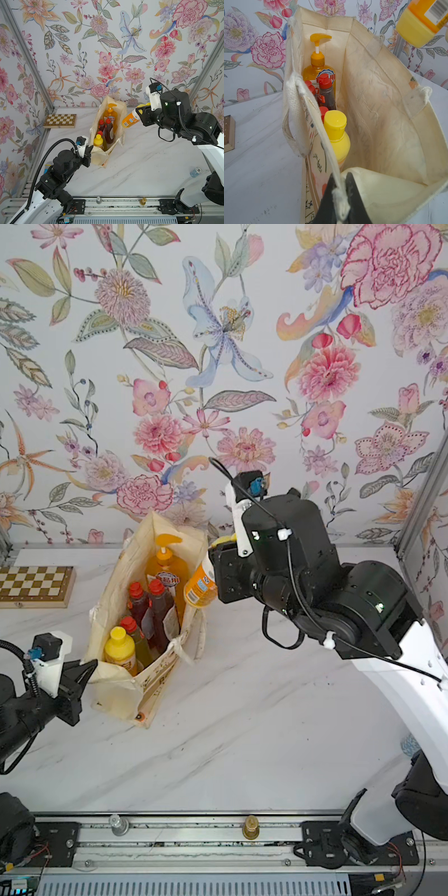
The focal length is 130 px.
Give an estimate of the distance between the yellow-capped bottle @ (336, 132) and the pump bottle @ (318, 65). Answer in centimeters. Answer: 21.8 centimeters
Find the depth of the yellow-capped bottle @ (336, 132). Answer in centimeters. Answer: 14.6 centimeters
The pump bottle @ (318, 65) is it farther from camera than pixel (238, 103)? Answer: nope
